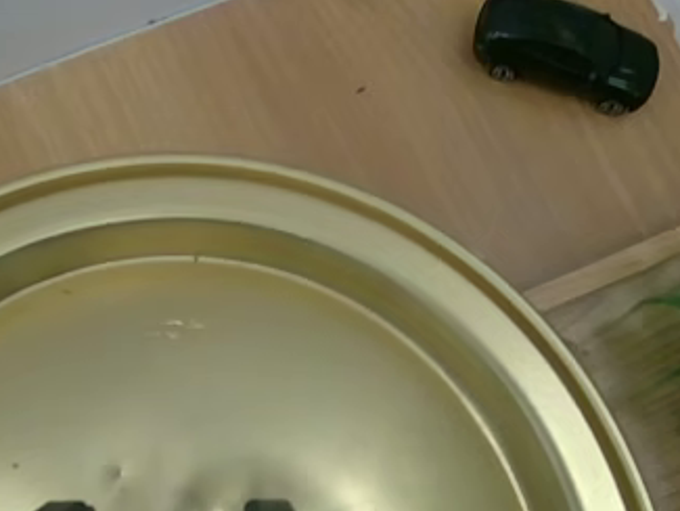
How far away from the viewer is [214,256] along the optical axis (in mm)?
155

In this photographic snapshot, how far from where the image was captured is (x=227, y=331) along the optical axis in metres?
0.152

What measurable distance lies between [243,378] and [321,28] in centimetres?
20.1

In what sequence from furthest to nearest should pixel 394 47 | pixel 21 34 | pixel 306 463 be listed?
pixel 394 47
pixel 21 34
pixel 306 463

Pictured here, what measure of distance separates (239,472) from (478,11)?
237 millimetres

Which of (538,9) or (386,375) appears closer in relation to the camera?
(386,375)

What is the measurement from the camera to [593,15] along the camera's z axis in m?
0.309

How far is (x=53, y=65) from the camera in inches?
11.78

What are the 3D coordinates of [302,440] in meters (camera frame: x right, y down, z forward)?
(-0.007, 0.034, 0.148)

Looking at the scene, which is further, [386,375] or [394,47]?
[394,47]

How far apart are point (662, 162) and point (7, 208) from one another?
251 mm

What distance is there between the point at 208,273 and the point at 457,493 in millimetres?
62

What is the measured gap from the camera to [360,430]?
0.150 m

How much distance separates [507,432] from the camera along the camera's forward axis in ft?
0.497

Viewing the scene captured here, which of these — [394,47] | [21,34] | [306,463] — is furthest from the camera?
[394,47]

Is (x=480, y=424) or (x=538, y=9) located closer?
(x=480, y=424)

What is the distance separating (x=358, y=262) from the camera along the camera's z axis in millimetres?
151

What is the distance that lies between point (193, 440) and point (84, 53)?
0.203 metres

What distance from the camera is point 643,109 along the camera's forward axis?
325 mm

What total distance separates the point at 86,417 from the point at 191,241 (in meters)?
0.038

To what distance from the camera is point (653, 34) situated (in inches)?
13.23

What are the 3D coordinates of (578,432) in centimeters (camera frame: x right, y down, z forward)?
(4.2, 3.2, 14.8)

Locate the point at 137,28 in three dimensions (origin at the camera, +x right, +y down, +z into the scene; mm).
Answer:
(-77, -85, 307)
